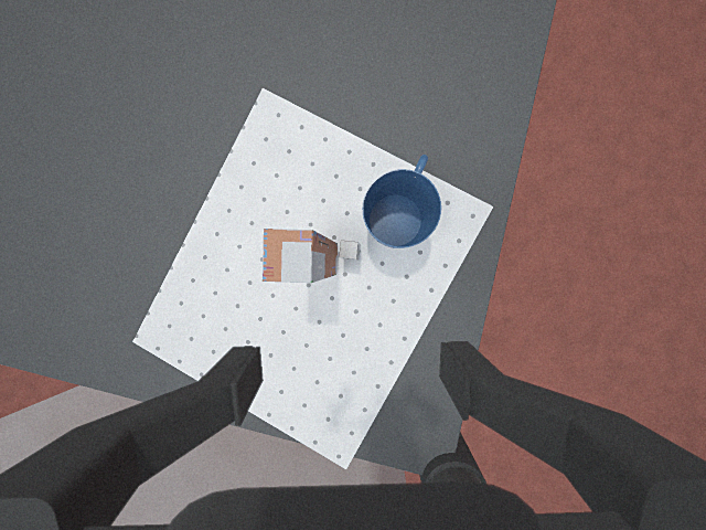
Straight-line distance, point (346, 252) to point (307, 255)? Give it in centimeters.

12.1

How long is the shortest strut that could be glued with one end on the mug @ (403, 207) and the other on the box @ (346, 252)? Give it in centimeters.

1.8

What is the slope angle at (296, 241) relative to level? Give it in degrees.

0

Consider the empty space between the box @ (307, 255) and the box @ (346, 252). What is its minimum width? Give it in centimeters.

0.9

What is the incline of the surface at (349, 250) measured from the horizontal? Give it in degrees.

0

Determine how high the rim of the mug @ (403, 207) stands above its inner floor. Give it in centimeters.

9.1

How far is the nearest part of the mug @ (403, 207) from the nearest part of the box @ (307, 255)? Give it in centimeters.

4.6

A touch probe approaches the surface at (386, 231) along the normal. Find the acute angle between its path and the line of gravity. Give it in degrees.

0

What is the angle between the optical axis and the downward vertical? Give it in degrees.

4

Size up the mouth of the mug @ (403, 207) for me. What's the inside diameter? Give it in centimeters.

8.7

